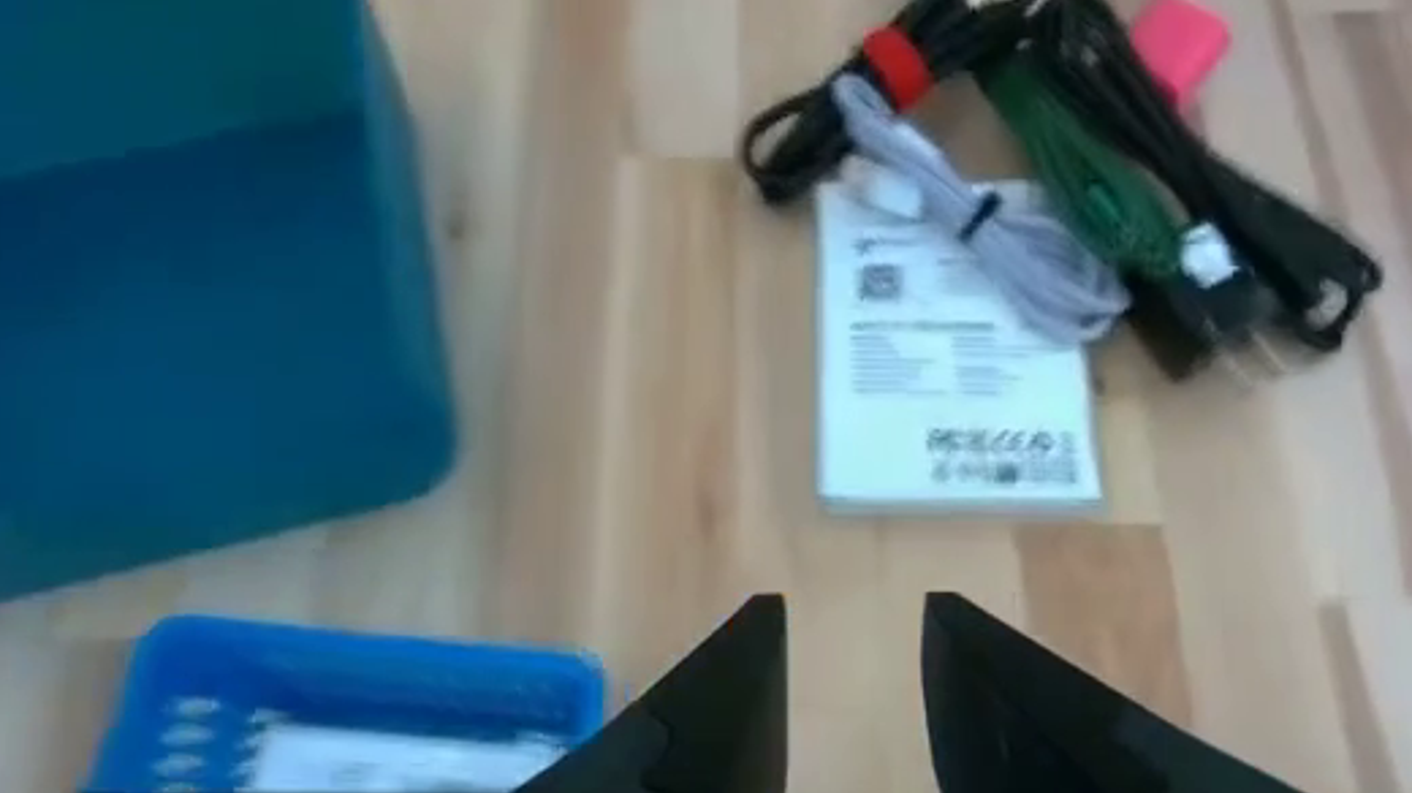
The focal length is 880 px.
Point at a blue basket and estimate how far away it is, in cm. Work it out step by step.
Pixel: (229, 677)
Endpoints: (120, 706), (601, 706)
Size in the image = 601 - 120 = 481 px
Real size ≈ 11.4 cm
Distance = focal length · real size / size in the image = 880 · 11.4 / 481 = 20.9 cm
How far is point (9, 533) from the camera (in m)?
0.233
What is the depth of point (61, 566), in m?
0.259
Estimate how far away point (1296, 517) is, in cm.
28.0
